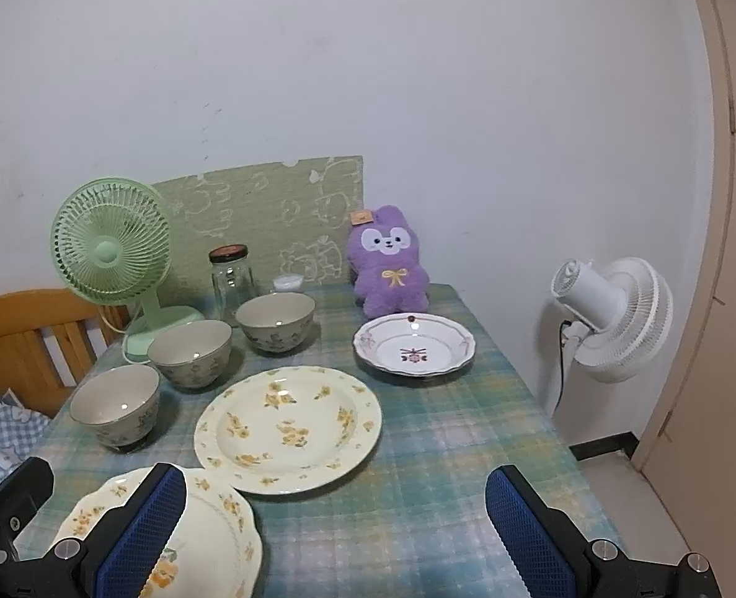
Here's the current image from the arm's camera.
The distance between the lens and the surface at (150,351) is 468 millimeters.
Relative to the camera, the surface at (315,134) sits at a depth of 685 millimeters.
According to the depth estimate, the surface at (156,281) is 556 millimeters from the camera.
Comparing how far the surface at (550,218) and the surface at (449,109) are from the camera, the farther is the surface at (550,218).
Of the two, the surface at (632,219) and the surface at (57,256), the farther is the surface at (632,219).
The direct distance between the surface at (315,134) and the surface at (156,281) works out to 395 millimeters.
